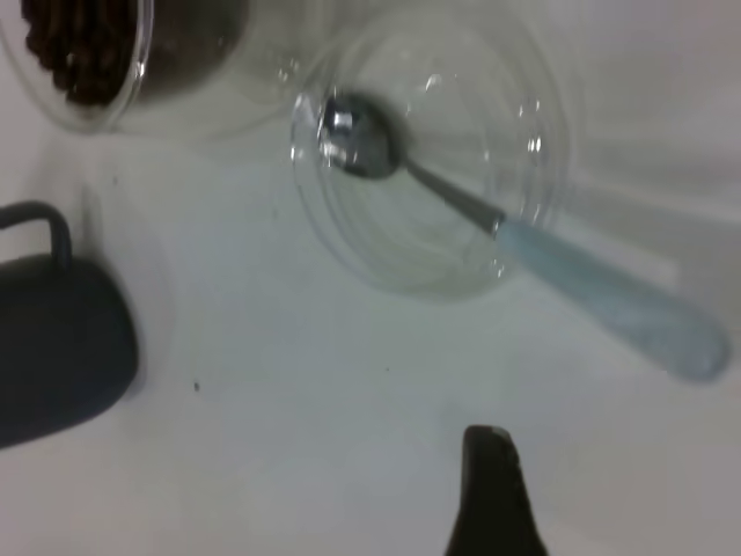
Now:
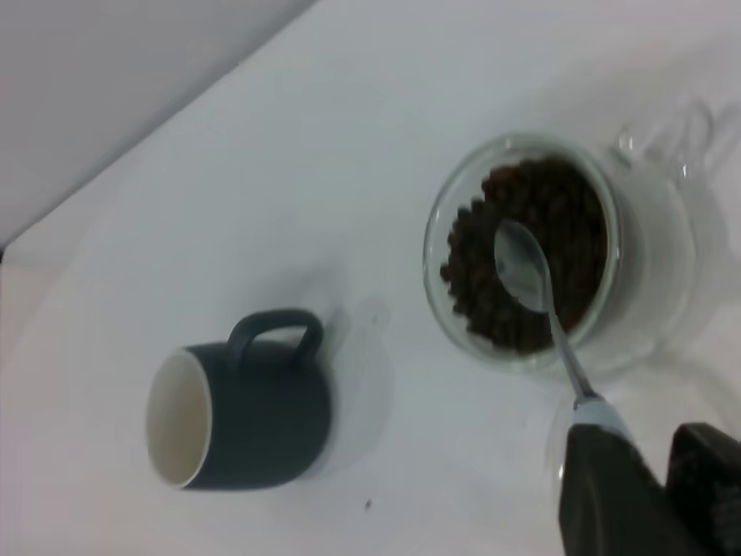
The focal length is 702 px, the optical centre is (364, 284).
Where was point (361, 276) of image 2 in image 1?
[84, 136]
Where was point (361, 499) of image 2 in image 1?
[189, 383]
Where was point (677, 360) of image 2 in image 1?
[374, 41]
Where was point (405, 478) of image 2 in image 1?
[212, 339]
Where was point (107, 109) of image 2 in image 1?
out of view
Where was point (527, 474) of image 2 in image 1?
[302, 269]
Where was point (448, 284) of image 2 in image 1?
[38, 58]
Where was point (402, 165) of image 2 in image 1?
out of view
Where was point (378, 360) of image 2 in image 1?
[137, 224]
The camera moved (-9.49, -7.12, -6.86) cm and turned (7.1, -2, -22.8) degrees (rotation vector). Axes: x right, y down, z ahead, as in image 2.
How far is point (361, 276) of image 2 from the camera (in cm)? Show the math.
Match in image 1: (84, 136)
Lens distortion: small
Without the rotation = (84, 136) rotated by (-7.1, 2, 22.8) degrees = (178, 136)
Disparity in x = 178 - 361 = -183 px
Pixels from centre = 178 - 364 = -186 px
Depth = (focal length * move right - pixels from centre * move ahead) / disparity = (702 * (-9.49) - (-186) * (-6.86)) / (-183) = (-6661.98 - 1275.96) / (-183) = -7937.94 / (-183) = 43.4 cm
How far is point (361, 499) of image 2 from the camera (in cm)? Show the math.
Match in image 1: (189, 383)
Lens distortion: small
Without the rotation = (189, 383) rotated by (-7.1, 2, 22.8) degrees = (169, 398)
Disparity in x = 169 - 361 = -192 px
Pixels from centre = 169 - 364 = -195 px
Depth = (focal length * move right - pixels from centre * move ahead) / disparity = (702 * (-9.49) - (-195) * (-6.86)) / (-192) = (-6661.98 - 1337.7) / (-192) = -7999.68 / (-192) = 41.7 cm
